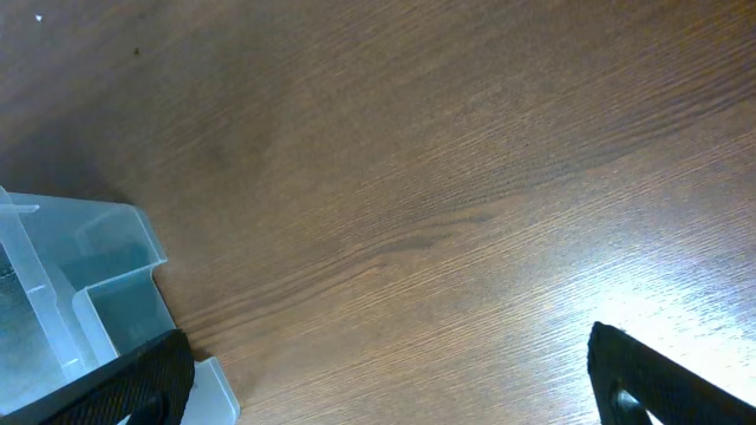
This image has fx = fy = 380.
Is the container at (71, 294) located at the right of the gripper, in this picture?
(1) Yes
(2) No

2

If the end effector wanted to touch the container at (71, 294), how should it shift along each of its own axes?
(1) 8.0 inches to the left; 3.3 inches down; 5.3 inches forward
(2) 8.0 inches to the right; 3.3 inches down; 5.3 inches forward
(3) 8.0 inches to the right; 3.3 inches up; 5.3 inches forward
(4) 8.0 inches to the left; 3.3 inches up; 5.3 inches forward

1

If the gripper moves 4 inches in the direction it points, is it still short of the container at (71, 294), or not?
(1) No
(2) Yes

2

